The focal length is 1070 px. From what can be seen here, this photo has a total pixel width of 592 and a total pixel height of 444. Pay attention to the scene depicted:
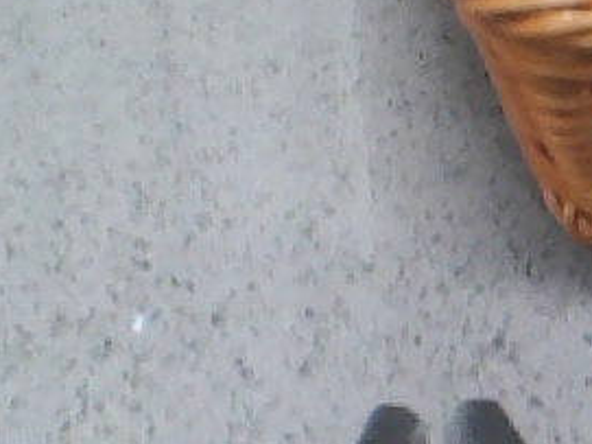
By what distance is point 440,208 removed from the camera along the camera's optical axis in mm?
241

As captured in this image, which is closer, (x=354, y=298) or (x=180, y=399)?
(x=180, y=399)

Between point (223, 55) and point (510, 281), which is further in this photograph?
point (223, 55)

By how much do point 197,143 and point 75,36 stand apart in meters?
0.073

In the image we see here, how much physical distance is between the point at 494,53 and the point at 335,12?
13.9cm

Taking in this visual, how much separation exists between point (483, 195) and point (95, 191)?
0.088 meters

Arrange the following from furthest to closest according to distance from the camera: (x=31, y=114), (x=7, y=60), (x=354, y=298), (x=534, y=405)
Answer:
(x=7, y=60) → (x=31, y=114) → (x=354, y=298) → (x=534, y=405)

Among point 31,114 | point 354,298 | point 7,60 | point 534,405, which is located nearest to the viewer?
point 534,405

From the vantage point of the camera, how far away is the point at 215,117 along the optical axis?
0.279 metres

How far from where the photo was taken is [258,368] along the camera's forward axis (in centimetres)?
20.0

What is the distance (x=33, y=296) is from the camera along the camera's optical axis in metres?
0.220

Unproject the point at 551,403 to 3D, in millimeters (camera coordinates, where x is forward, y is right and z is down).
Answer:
(188, 45, 32)

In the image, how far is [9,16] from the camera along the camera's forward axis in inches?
12.98

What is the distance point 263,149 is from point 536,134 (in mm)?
74

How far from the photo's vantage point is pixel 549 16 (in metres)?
0.170

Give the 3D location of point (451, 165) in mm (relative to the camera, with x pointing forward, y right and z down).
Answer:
(256, 37, -14)

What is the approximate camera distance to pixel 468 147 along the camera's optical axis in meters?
0.263

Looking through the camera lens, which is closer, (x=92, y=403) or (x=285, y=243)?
(x=92, y=403)

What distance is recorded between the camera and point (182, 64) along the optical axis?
0.304 meters

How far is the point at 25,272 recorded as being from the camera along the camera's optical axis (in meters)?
0.227

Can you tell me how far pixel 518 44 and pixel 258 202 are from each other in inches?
3.25

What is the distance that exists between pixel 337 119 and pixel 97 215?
68 millimetres

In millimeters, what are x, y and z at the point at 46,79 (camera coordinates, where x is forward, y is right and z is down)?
(297, -65, -37)
